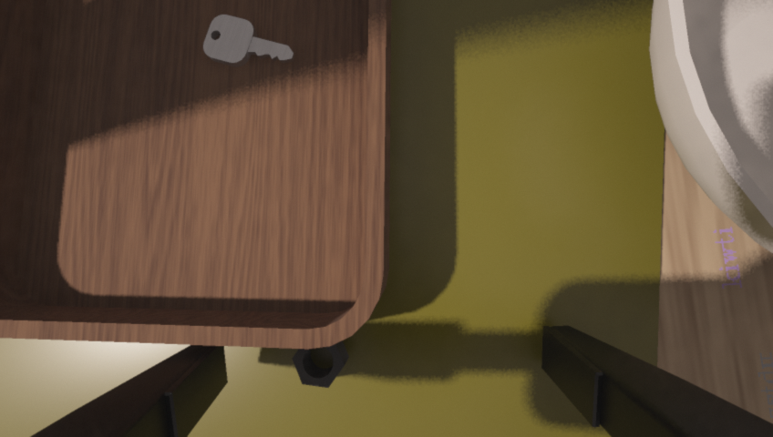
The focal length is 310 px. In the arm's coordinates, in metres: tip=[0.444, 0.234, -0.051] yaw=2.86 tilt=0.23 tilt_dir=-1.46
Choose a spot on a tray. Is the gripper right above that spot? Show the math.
Tray: at (192, 173)
Spot straight below the gripper: (387, 345)
Offset right in the picture ≈ -0.074 m
Offset up in the picture ≈ 0.068 m
Picture right, in the arm's axes = (cos(yaw), sin(yaw)) = (cos(2.86), sin(2.86)) = (-0.961, 0.278)
Picture up, in the arm's axes = (-sin(yaw), cos(yaw)) = (-0.278, -0.961)
Move = offset right × picture right + offset up × picture up = -0.074 × (-0.961, 0.278) + 0.068 × (-0.278, -0.961) = (0.052, -0.086) m
New position = tip + move = (0.444, 0.234) + (0.052, -0.086) = (0.496, 0.148) m
Length of the move = √(0.052² + (-0.086)²) = 0.100 m
Lined up (within 0.02 m)? 0.100 ≥ 0.02, so no
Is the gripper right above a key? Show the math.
Key: at (241, 43)
Spot straight below the gripper: (387, 345)
Offset right in the picture ≈ -0.053 m
Offset up in the picture ≈ 0.118 m
Picture right, in the arm's axes = (cos(yaw), sin(yaw)) = (cos(2.86), sin(2.86)) = (-0.961, 0.278)
Picture up, in the arm's axes = (-sin(yaw), cos(yaw)) = (-0.278, -0.961)
Move = offset right × picture right + offset up × picture up = -0.053 × (-0.961, 0.278) + 0.118 × (-0.278, -0.961) = (0.018, -0.128) m
New position = tip + move = (0.444, 0.234) + (0.018, -0.128) = (0.462, 0.106) m
Length of the move = √(0.018² + (-0.128)²) = 0.129 m
Lined up (within 0.02 m)? 0.129 ≥ 0.02, so no
